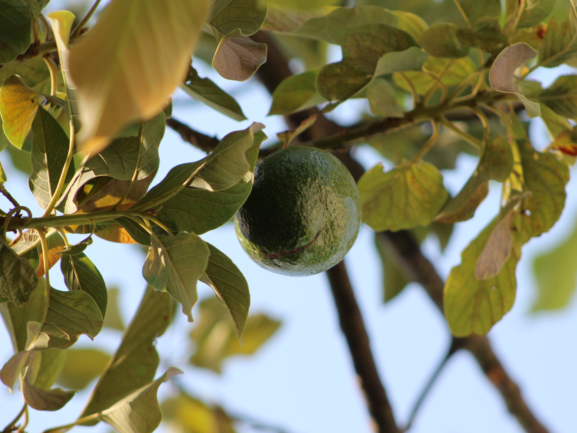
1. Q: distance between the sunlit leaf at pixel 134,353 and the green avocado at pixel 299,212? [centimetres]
approx. 17.4 cm
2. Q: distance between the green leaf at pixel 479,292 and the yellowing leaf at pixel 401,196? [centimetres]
approx. 8.1 cm
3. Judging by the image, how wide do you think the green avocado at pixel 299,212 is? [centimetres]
approx. 7.0 cm
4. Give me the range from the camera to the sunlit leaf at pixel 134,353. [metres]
approx. 0.472 m
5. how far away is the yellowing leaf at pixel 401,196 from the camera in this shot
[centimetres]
approx. 47.9 cm
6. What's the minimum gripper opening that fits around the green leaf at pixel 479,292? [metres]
approx. 0.044 m
